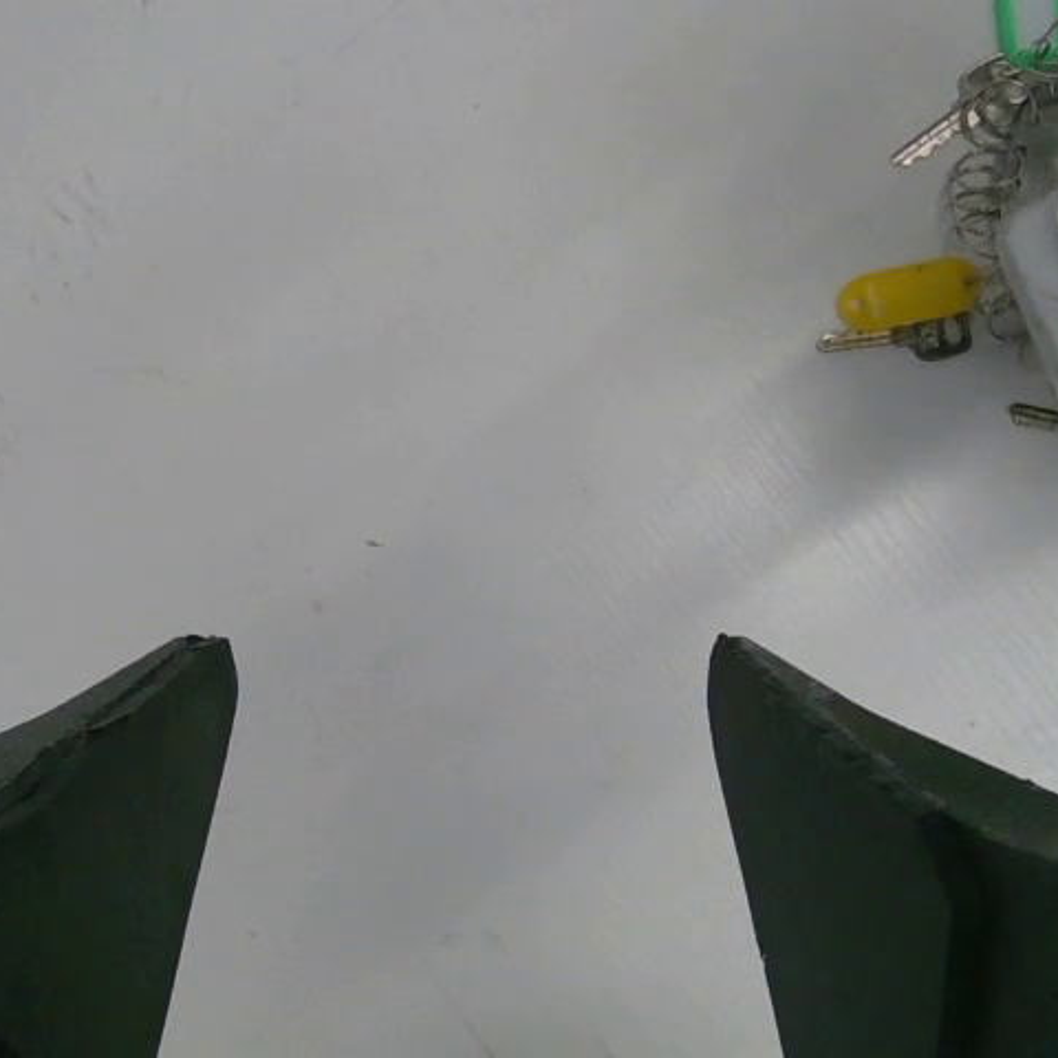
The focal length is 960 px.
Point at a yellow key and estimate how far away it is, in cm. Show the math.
Location: (907, 296)
Opposite edges: (838, 311), (980, 280)
Apparent size = sqrt((980 - 838)**2 + (311 - 280)**2) = 145 px
Physical size ~ 5.1 cm
Depth = focal length * physical size / apparent size = 960 * 5.1 / 145 = 33.8 cm
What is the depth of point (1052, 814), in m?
0.08
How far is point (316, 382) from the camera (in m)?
0.41
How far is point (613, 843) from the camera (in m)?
0.38
